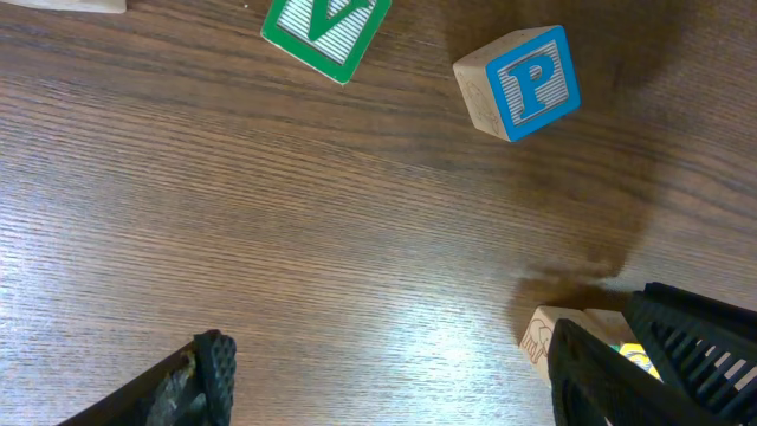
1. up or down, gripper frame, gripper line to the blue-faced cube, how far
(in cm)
up by 5.7cm
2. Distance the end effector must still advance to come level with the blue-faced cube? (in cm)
6.8cm
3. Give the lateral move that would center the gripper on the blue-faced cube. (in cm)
right by 4.7cm
